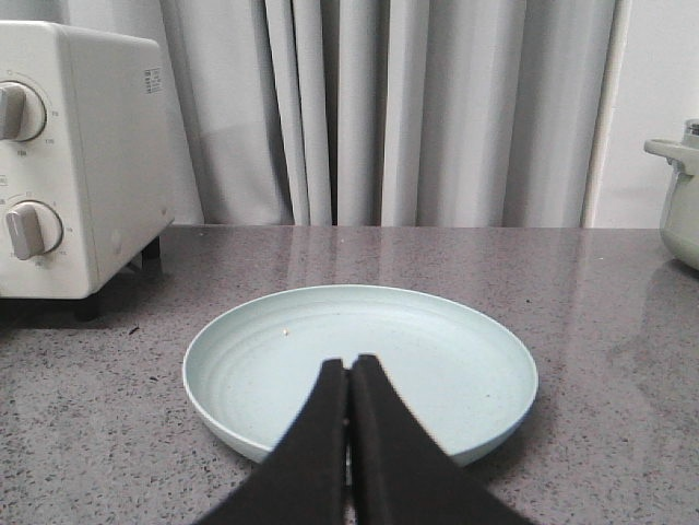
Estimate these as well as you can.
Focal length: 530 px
The surface at 43,79 or the surface at 582,190: which one is farther away from the camera?
surface at 582,190
For this image, determine the depth of the surface at 427,196. Answer in cm. No need to be exact. Leave out the unit.
71
Find the distance between the surface at 141,260 and the camera. Answer in cm. No need to be exact. Leave out the unit.
54
the surface at 175,98 vs the surface at 643,392, which is further away
surface at 175,98
